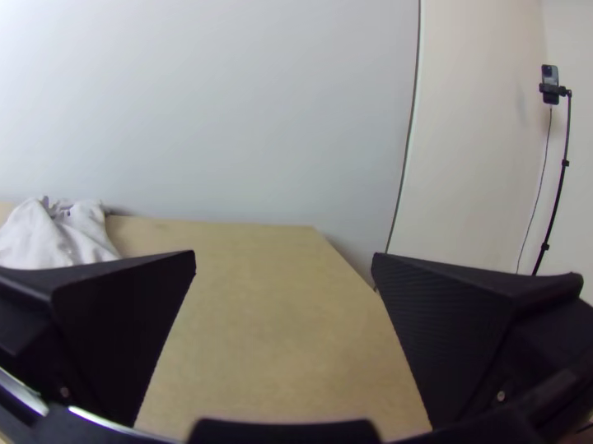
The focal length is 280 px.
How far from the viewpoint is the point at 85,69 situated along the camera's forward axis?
0.39 metres

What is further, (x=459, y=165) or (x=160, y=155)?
(x=459, y=165)

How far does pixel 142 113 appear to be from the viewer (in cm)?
47.3

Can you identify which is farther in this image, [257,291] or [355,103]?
[355,103]

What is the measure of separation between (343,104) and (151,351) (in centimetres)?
62.9

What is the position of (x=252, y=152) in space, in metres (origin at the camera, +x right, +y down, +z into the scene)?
(-0.092, -0.145, 0.576)

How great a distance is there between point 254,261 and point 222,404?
0.845 ft

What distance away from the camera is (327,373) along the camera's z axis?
9.27 inches

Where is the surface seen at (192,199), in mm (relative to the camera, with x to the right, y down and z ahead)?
(-219, -45, 567)

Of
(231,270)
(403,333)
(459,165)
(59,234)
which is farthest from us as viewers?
(459,165)

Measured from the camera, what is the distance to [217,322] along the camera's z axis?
0.28 metres

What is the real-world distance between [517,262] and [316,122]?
3.593ft

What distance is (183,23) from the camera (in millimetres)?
431

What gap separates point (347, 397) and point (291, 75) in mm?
574

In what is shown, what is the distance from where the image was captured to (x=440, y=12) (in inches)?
22.35

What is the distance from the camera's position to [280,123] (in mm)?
573

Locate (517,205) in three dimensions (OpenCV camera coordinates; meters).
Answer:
(0.947, -0.034, 0.939)

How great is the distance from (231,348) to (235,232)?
11.62 inches

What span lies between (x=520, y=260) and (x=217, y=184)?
3.913ft

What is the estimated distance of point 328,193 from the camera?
66.5 centimetres

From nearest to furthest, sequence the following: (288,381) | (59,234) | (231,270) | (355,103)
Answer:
(288,381) → (59,234) → (231,270) → (355,103)

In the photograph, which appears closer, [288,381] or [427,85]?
[288,381]

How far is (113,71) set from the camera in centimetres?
41.9
